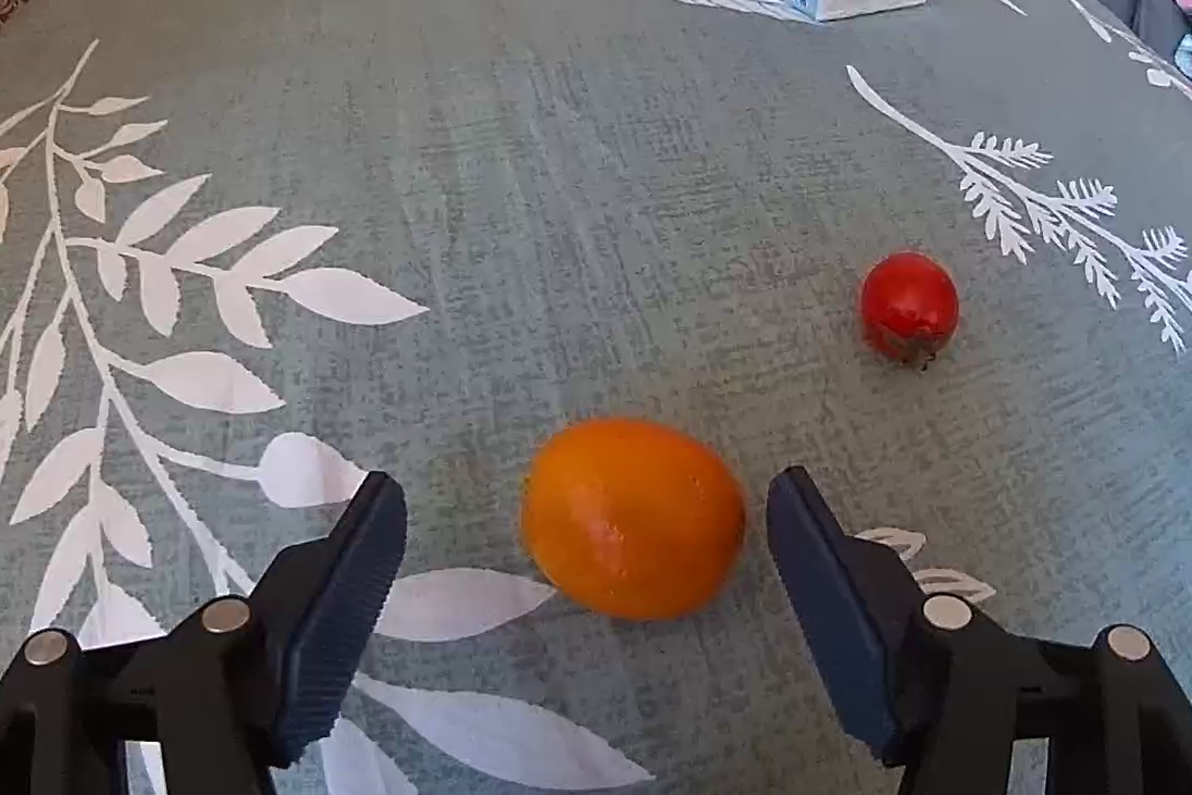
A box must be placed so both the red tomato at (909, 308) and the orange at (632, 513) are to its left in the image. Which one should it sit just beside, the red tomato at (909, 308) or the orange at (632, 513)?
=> the red tomato
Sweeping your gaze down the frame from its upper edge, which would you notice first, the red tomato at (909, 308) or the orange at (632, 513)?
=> the red tomato
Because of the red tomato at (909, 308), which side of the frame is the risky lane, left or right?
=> right
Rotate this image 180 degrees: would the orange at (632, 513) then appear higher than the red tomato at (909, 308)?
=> yes
